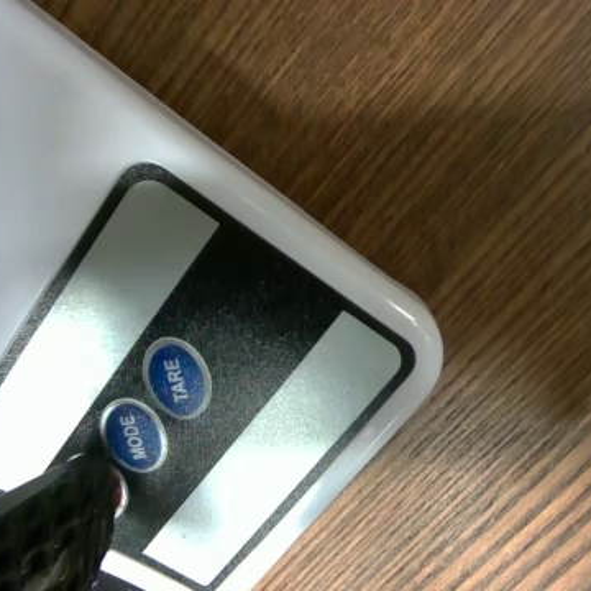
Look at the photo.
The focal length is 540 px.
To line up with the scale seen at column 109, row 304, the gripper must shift left.
